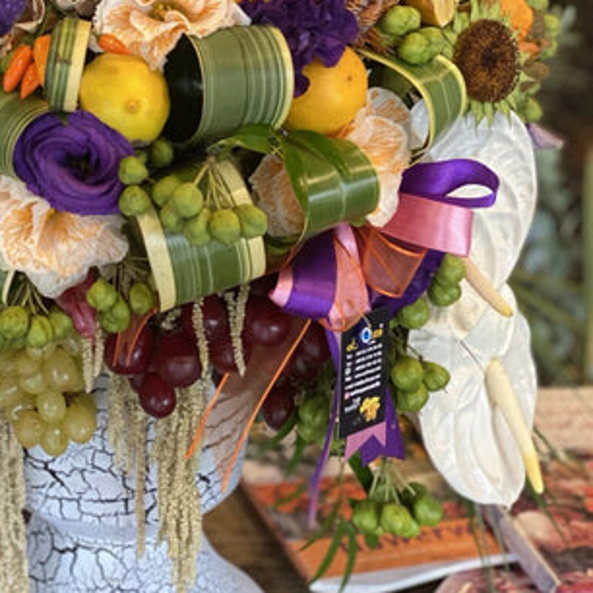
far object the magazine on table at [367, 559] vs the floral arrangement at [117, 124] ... The magazine on table
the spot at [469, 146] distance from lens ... 5.1 feet
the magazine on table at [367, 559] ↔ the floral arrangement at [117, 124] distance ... 1.9 feet
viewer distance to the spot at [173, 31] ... 4.6 feet
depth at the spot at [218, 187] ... 4.6 feet
